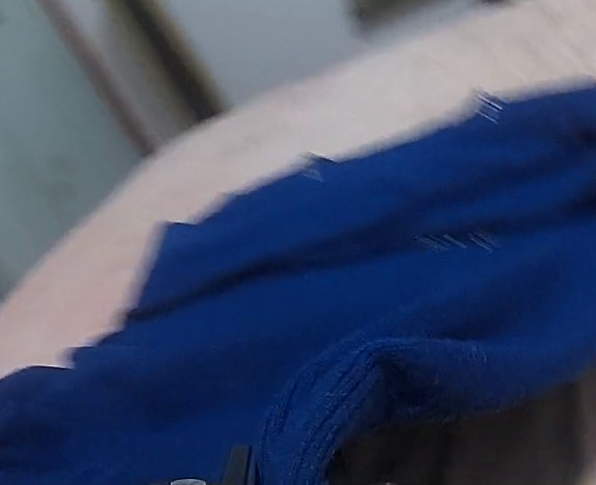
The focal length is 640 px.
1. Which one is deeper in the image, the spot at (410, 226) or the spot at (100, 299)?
the spot at (100, 299)
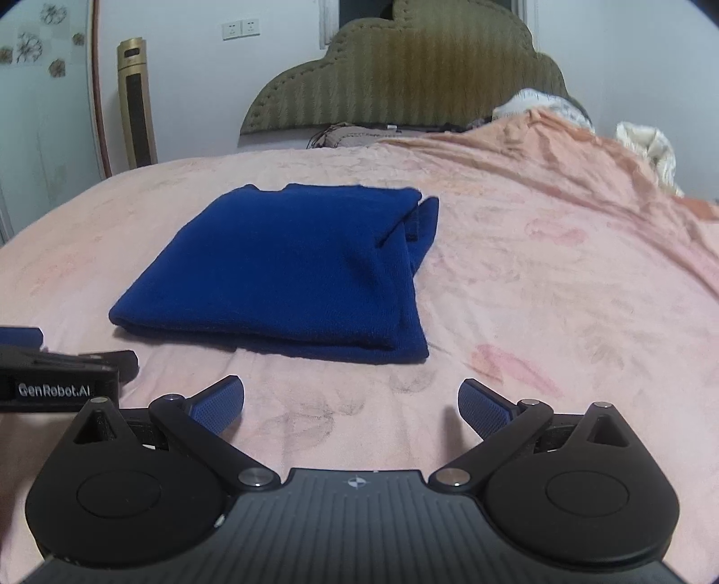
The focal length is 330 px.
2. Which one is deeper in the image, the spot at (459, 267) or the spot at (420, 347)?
the spot at (459, 267)
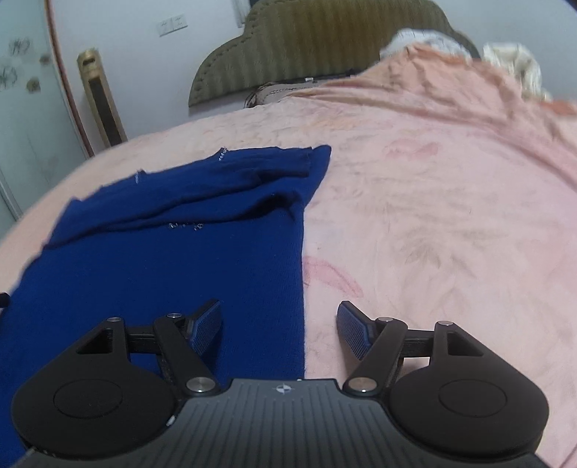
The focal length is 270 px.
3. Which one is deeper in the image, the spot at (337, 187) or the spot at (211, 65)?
the spot at (211, 65)
